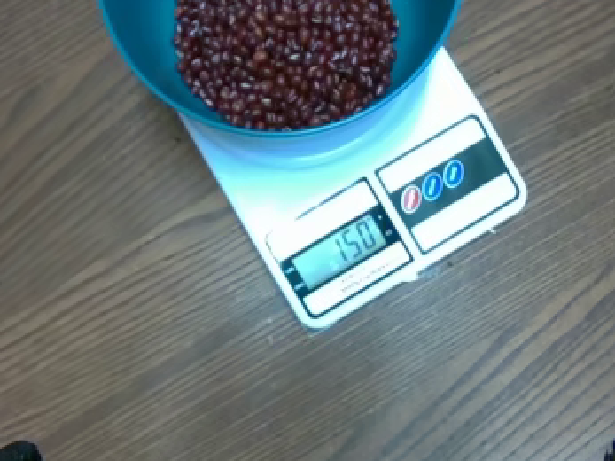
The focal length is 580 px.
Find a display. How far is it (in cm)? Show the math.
Position in the image: (355, 242)
Endpoints: (301, 274), (377, 229)
Size in the image = sqrt((377 - 301)^2 + (274 - 229)^2) = 88 px
Physical size ≈ 5.1 cm
Distance = focal length * physical size / size in the image = 580 * 5.1 / 88 = 33.6 cm
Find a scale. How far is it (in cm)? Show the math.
Position in the image: (367, 197)
Endpoints: (247, 228), (476, 99)
Size in the image = sqrt((476 - 247)^2 + (228 - 99)^2) = 263 px
Physical size ≈ 15.2 cm
Distance = focal length * physical size / size in the image = 580 * 15.2 / 263 = 33.5 cm
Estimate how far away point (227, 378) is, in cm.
34.3
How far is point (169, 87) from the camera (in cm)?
27.8
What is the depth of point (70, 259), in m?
0.349
